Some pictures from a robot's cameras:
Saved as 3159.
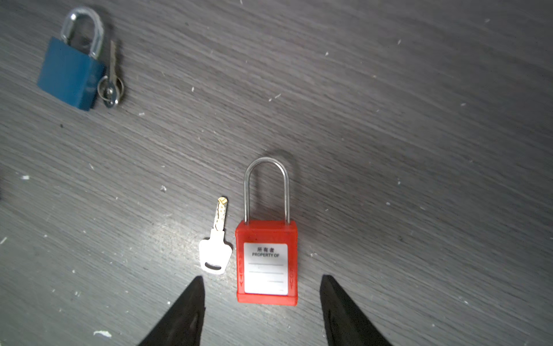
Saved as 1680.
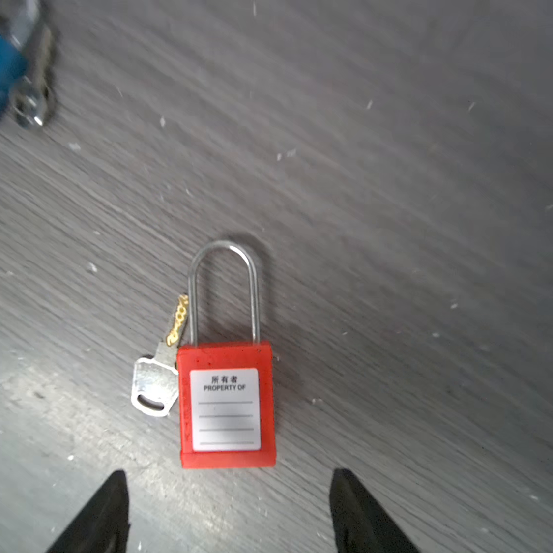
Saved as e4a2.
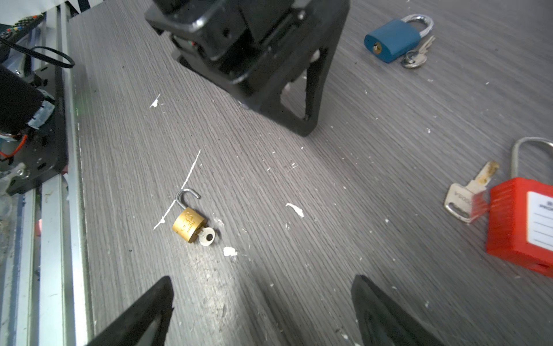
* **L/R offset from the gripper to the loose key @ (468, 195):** right: 146 mm
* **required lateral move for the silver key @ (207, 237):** left
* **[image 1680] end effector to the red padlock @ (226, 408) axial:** 38 mm
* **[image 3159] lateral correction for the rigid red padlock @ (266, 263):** right: 3 mm
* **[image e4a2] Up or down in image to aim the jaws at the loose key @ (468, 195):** up
